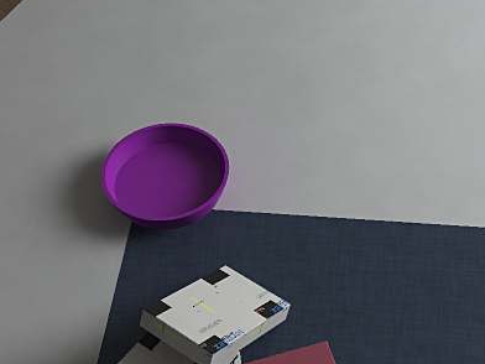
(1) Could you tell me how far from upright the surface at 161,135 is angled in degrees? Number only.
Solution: 18
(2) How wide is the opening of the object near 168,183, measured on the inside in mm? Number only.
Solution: 96
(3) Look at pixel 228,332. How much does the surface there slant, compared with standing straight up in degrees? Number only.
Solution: 61
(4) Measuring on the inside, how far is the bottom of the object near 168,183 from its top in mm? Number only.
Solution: 15
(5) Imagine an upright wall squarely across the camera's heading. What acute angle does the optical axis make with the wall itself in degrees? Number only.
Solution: 40
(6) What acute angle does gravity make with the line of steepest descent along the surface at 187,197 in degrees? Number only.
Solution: 90
